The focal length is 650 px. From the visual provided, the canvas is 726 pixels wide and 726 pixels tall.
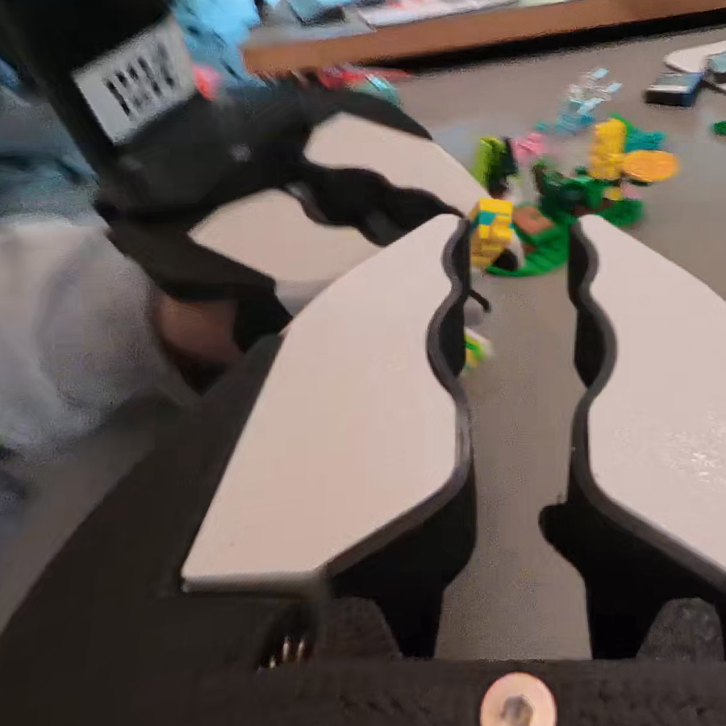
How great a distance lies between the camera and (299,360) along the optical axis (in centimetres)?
9.6

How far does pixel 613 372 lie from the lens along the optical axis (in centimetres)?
8.4

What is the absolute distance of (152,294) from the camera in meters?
0.284

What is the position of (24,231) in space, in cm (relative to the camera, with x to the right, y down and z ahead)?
(-14.4, -6.4, 33.3)

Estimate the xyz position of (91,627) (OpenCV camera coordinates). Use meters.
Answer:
(-0.023, 0.023, 0.072)

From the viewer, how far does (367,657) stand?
63mm

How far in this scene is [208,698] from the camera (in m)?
0.062

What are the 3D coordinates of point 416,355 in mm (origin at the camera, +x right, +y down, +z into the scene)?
(8, -2, 93)

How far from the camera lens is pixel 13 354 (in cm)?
32.2

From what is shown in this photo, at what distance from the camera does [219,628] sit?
6.9 centimetres

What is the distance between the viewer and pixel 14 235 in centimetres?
33.5

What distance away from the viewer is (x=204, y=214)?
0.213 metres
